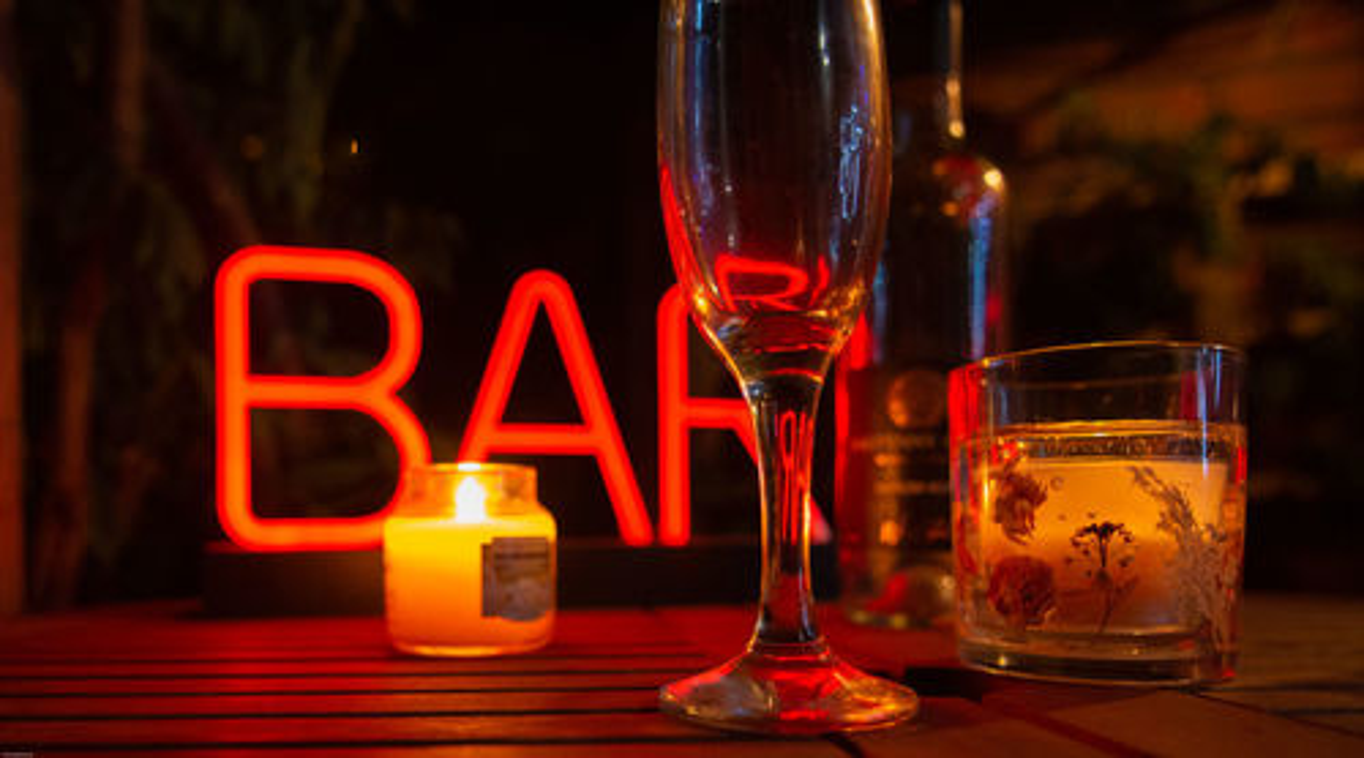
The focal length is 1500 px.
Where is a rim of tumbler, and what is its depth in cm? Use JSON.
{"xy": [1108, 347], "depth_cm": 43.3}
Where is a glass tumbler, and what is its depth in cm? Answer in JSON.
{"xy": [1100, 511], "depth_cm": 42.1}
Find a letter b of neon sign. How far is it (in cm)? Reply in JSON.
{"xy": [309, 391], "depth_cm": 62.5}
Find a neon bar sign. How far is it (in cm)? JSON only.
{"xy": [484, 415], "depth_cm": 65.2}
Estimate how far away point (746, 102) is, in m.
0.373
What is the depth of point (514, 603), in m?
0.488
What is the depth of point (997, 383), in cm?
44.6
